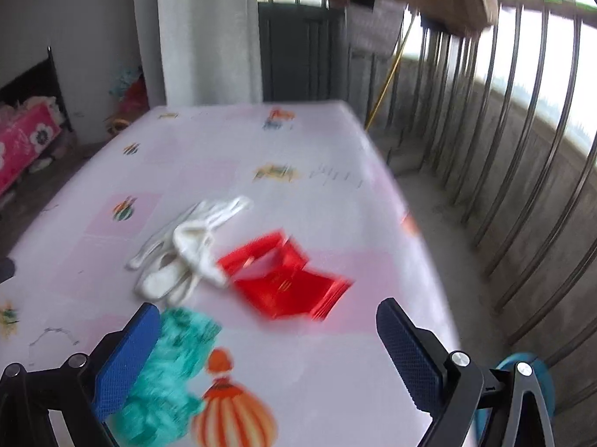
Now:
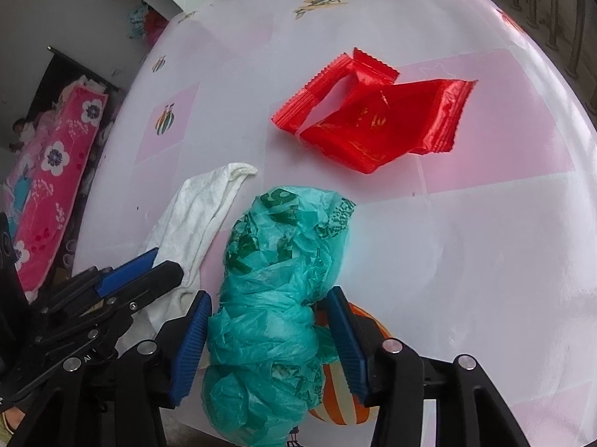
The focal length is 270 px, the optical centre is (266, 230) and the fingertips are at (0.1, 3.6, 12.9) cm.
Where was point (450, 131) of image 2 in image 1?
[326, 310]
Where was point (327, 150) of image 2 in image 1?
[249, 296]
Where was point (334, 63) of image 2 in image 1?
[270, 235]
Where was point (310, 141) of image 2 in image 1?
[239, 286]
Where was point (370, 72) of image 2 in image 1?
[291, 254]
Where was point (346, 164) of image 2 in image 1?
[259, 308]
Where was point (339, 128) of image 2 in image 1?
[259, 284]
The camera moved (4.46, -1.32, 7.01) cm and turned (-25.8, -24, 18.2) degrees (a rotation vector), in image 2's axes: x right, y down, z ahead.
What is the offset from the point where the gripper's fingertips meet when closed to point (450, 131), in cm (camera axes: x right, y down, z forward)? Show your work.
Match in image 1: (326, 310)
Lens distortion: too large to triangulate
Depth by eye ≈ 8.8 cm
Right of the camera ≈ 7.8 cm
Down from the camera ≈ -4.2 cm
From the fingertips = (right, down, depth) − fingertips = (7.8, -4.2, 8.8) − (0.1, 3.6, 12.9) = (7.7, -7.8, -4.1) cm
Would closing now pinch that exact spot? no
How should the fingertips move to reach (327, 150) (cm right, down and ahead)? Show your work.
Match in image 1: (249, 296)
Lens distortion: too large to triangulate
Depth by eye ≈ 13.9 cm
Right of the camera ≈ 3.3 cm
Down from the camera ≈ -4.4 cm
From the fingertips = (right, down, depth) − fingertips = (3.3, -4.4, 13.9) − (0.1, 3.6, 12.9) = (3.2, -8.0, 1.0) cm
Would closing now pinch that exact spot? no
